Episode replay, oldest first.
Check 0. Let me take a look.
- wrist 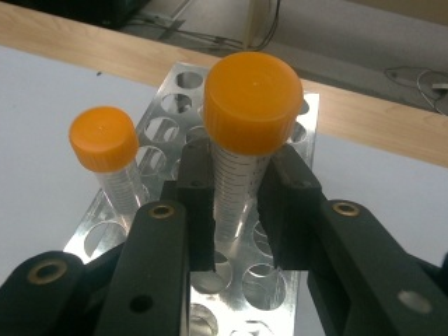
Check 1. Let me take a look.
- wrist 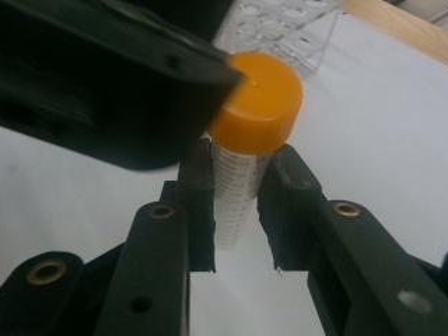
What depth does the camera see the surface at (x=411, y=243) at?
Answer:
about 20.9 cm
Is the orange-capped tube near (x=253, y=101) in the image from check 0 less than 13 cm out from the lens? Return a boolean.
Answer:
true
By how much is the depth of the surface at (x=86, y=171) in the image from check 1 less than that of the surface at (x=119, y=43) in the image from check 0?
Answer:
13.9 cm
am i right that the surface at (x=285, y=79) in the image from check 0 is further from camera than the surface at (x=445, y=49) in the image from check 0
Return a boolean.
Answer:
false
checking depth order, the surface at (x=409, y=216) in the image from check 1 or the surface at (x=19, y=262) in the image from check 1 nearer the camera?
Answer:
the surface at (x=19, y=262) in the image from check 1
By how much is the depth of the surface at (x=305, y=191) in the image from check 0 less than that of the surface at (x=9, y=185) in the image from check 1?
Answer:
14.6 cm
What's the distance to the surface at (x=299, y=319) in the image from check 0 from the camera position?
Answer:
about 19.1 cm
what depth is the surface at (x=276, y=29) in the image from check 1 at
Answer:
about 22.7 cm
